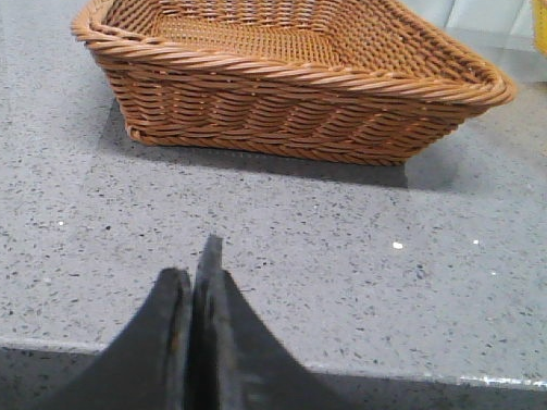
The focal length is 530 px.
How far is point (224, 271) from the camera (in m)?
0.11
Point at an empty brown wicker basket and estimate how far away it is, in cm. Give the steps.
Pixel: (286, 96)
Edge pixels: (79, 41), (511, 80)
Apparent size = √((511 - 79)² + (80 - 41)²) = 434 px
Physical size ≈ 22.8 cm
Depth = focal length · physical size / apparent size = 530 · 22.8 / 434 = 27.8 cm
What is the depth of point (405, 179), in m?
0.32
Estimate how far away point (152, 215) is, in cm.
25.3
